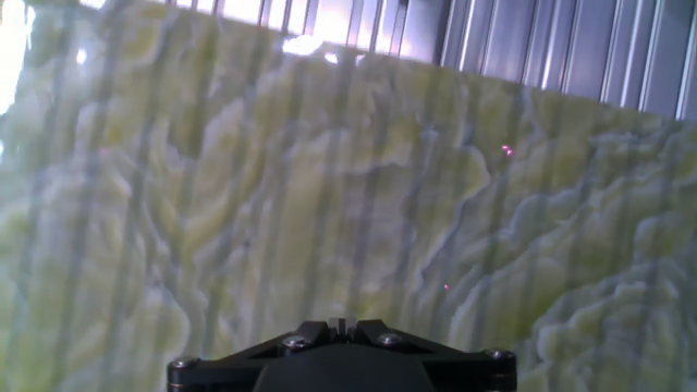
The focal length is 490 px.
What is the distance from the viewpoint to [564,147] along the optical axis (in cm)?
46.5

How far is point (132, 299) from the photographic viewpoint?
1.401 ft

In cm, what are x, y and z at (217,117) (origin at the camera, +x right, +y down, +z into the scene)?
(-11.8, -6.5, 43.3)

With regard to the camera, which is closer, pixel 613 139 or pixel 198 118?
pixel 198 118

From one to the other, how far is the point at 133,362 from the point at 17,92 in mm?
250

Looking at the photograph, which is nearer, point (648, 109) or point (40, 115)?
point (40, 115)

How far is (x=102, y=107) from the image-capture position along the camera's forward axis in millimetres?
423

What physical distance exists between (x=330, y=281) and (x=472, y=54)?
246 mm

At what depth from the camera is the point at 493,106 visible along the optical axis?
45.7cm

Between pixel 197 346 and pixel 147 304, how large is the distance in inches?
2.24

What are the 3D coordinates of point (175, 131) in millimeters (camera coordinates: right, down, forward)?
(-153, -52, 429)

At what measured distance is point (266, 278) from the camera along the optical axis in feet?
1.439

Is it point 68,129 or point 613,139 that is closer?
point 68,129

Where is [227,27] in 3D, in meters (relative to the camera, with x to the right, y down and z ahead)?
(-0.109, -0.144, 0.433)

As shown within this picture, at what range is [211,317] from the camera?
1.424ft

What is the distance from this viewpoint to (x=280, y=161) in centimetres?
43.9

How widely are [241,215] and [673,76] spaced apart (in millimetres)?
432

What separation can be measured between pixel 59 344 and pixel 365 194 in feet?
0.960

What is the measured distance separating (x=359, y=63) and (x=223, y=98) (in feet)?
0.410

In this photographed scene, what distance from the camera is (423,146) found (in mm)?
451

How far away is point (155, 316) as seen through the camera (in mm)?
429
